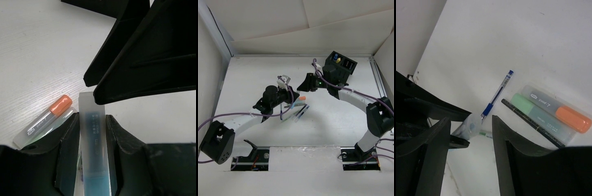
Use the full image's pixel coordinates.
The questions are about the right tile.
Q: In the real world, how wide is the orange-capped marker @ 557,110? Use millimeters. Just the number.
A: 23
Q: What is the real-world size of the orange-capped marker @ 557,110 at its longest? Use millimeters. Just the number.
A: 117
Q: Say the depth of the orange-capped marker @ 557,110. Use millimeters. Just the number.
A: 241
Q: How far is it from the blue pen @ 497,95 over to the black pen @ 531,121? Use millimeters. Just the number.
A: 97
